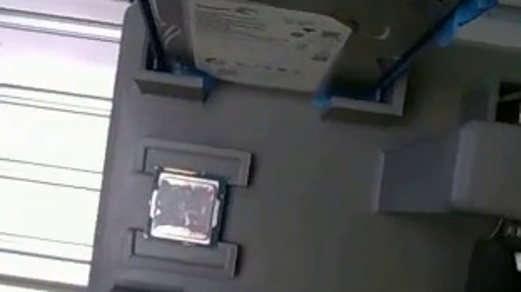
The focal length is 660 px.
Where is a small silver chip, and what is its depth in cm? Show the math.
Location: (186, 201)
Endpoints: (150, 202), (219, 212)
Size in pixels = sqrt((219 - 150)**2 + (212 - 202)**2) = 70 px
Real size ~ 3.5 cm
Distance = focal length * real size / size in pixels = 660 * 3.5 / 70 = 33.0 cm
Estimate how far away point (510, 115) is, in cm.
29.5
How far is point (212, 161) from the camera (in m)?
0.332
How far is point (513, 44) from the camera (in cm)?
34.3
